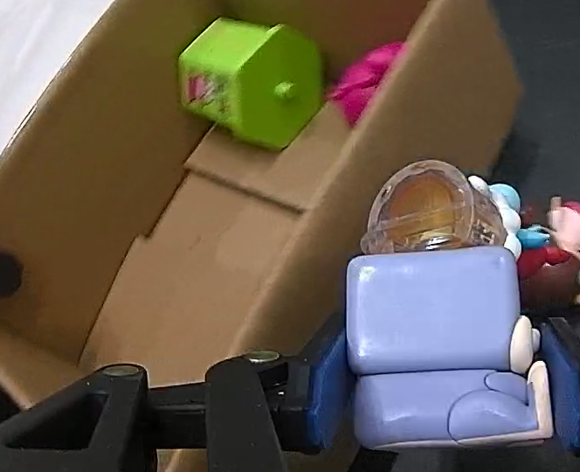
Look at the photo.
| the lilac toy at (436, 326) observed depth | 13 centimeters. |
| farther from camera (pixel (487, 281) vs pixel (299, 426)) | Pixel (487, 281). |
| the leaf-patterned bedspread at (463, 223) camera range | Leaf-patterned bedspread not visible. |
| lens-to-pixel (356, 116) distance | 27 centimeters. |
